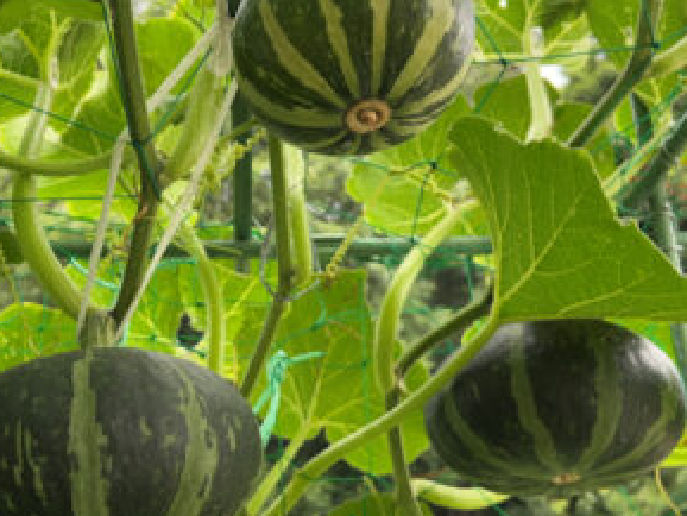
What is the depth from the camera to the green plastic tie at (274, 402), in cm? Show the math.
Edge pixels: (321, 352), (264, 445)
True size parallel to the image plane ≈ 9.7 cm
Apparent size = √((321 − 264)² + (445 − 352)²) = 109 px
Focal length ≈ 960 px
Distance = focal length × true size ÷ apparent size = 960 × 9.7 ÷ 109 = 85.4 cm
